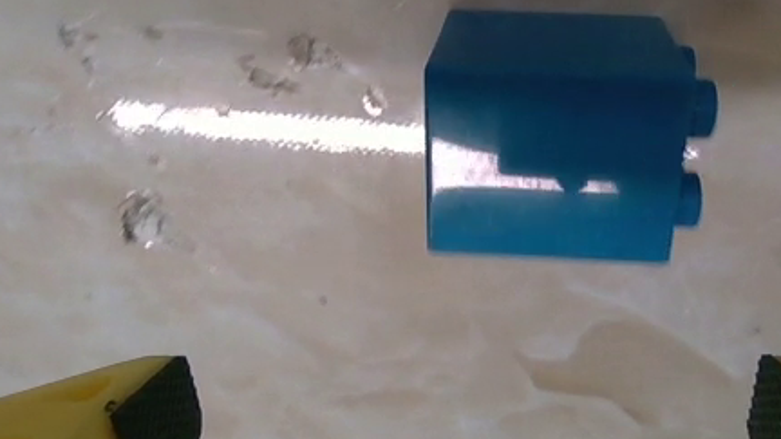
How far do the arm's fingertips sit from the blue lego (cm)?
3.9 cm, roughly.
